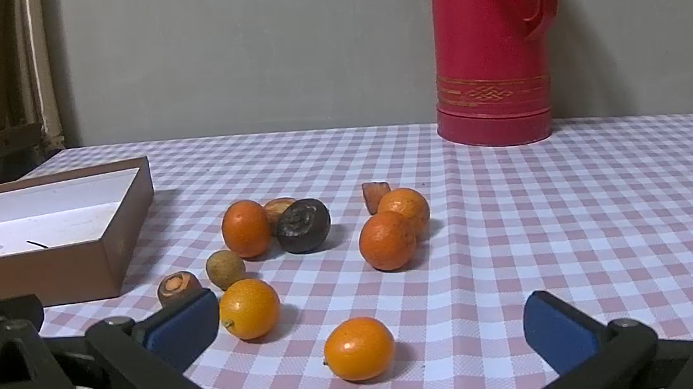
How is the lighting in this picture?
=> The lighting is soft and somewhat dim, with gentle shadows beside the objects.
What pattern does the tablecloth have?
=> The tablecloth has a checked pattern in white and a muted pinkish purple.
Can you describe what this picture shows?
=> Oranges and other fruit-like items are spread on a checked tablecloth between dark gripper fingers, with an open box on the left and a tall red container at the back.
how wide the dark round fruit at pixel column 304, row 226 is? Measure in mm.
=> roughly 38 millimeters
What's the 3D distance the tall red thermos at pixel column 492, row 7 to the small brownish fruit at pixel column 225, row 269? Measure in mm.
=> roughly 383 millimeters
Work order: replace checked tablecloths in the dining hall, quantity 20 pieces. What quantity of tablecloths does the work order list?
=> 20 pieces
